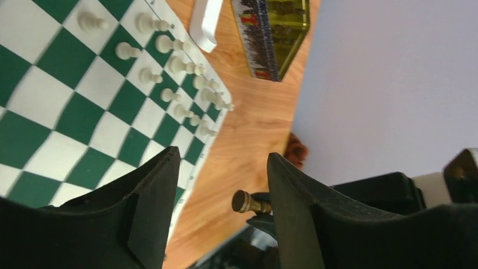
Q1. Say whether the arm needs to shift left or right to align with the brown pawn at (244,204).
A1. Right

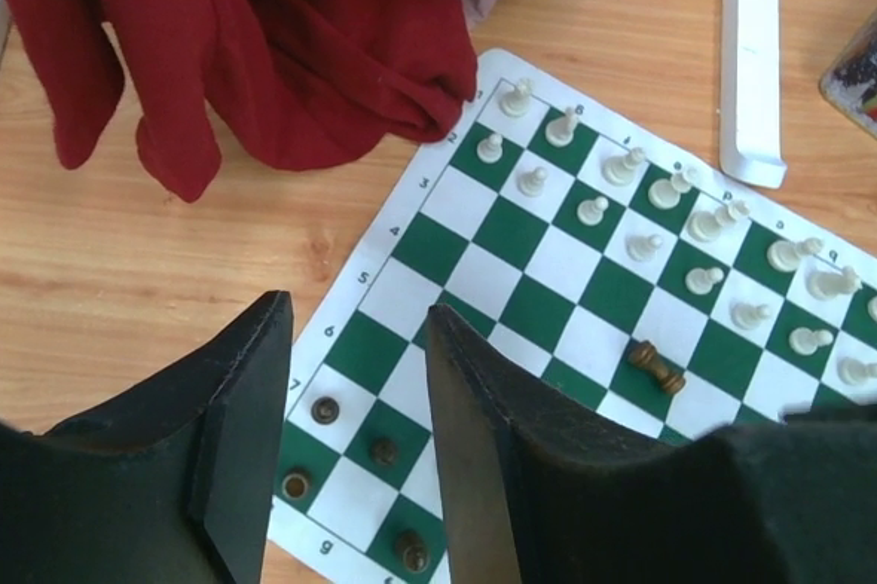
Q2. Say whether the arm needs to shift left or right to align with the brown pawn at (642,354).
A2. Right

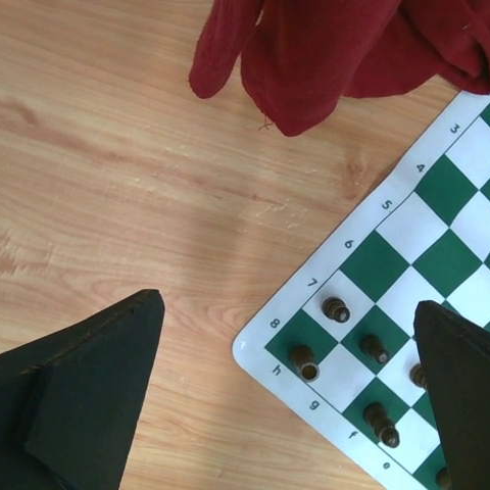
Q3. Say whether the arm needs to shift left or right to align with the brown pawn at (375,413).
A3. Right

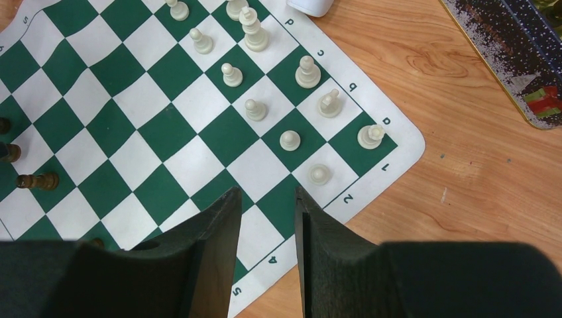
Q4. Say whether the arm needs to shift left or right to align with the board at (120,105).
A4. Left

